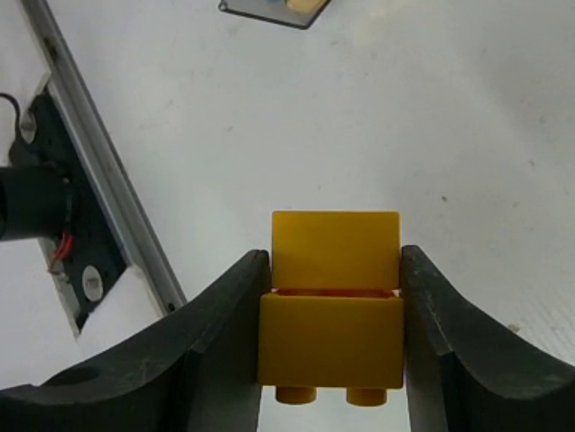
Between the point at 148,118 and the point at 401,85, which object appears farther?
the point at 148,118

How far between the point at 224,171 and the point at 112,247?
138 mm

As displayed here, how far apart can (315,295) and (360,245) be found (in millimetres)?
16

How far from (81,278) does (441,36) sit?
372 millimetres

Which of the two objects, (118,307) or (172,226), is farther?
(118,307)

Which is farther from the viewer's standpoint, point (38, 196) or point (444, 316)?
point (38, 196)

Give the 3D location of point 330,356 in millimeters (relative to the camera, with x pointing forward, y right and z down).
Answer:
(129, 10, 30)

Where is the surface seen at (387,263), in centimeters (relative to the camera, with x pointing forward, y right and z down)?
(14.0, 2.4, 1.1)

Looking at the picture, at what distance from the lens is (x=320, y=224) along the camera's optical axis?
14.5cm

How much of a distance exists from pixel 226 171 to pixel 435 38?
0.569 ft

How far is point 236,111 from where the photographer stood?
39.0cm

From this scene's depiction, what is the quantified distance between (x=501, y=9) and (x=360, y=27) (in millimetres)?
81

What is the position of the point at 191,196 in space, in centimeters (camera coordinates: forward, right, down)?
(42.8, -6.6, -1.4)

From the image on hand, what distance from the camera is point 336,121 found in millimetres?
333

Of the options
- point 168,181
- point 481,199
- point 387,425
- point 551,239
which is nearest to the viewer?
point 551,239

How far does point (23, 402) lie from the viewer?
0.152ft

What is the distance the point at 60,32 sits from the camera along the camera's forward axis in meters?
0.545

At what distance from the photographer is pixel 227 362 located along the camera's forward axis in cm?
9.8

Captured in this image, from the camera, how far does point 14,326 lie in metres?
0.643

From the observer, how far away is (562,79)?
0.244m

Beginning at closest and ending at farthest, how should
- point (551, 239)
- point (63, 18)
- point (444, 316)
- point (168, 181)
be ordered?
point (444, 316) < point (551, 239) < point (168, 181) < point (63, 18)

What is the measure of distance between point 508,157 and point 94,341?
0.387 m

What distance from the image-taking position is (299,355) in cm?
12.9
